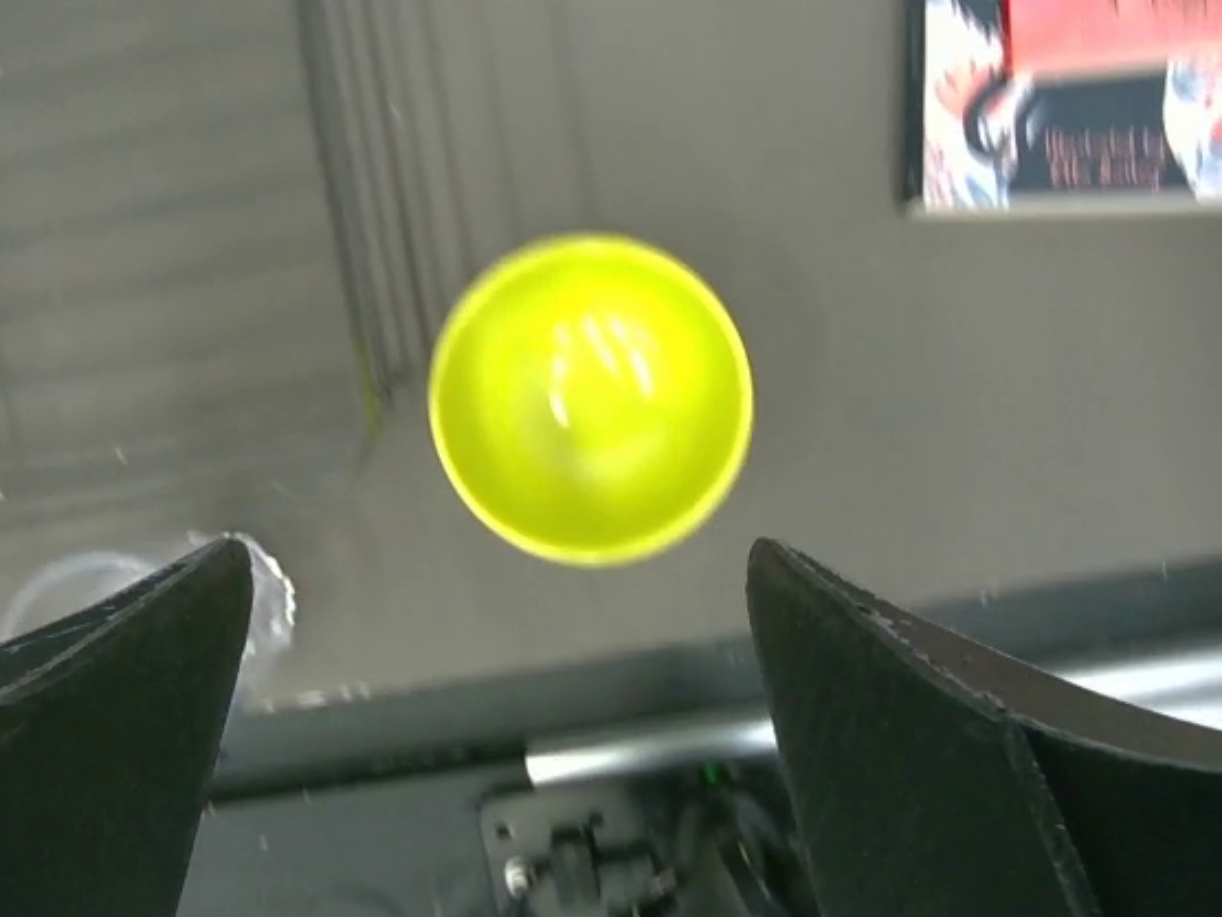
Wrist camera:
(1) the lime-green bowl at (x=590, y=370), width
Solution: About 11.1 cm, judging by the image.
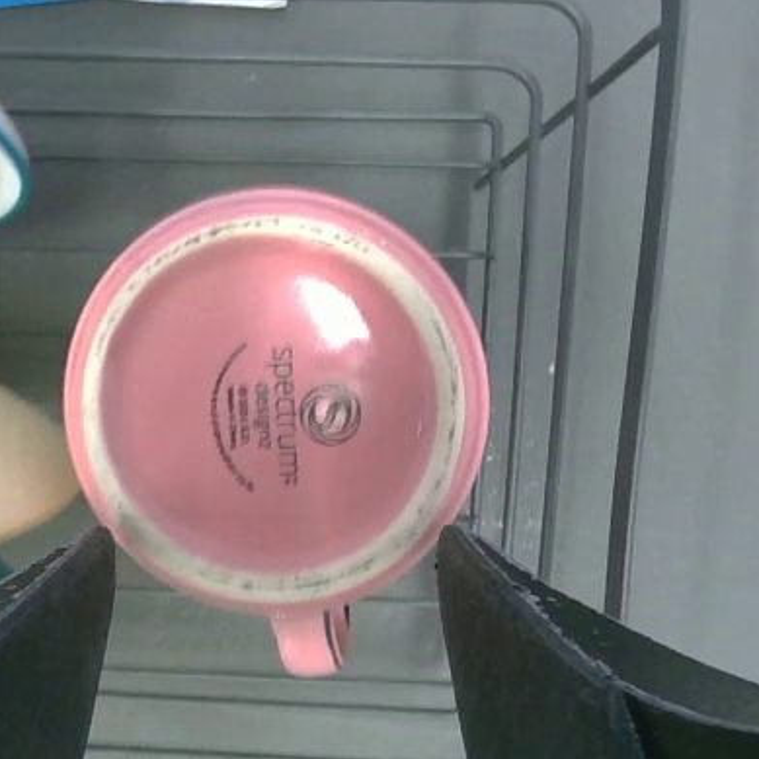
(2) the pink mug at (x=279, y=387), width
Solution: About 8.1 cm, judging by the image.
